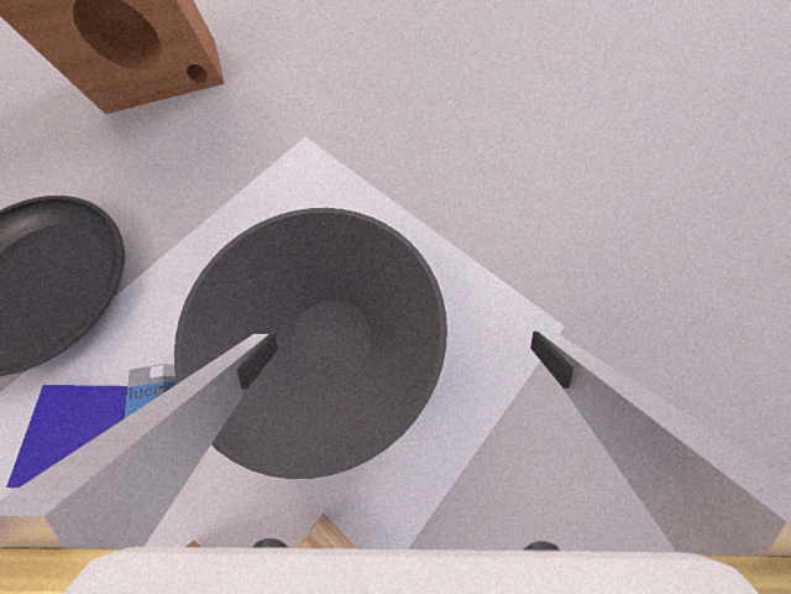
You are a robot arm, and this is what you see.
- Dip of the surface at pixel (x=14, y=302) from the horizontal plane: 0 deg
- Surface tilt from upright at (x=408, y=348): 42 deg
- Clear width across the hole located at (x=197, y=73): 1.6 centimetres
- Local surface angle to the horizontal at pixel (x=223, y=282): 50 deg
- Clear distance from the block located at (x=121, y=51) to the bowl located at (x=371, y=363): 20.3 centimetres
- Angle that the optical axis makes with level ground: 73 deg
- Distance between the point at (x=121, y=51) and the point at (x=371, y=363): 34.3 centimetres
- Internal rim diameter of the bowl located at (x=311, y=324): 13.9 centimetres
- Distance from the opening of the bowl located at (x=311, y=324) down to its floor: 4.7 centimetres
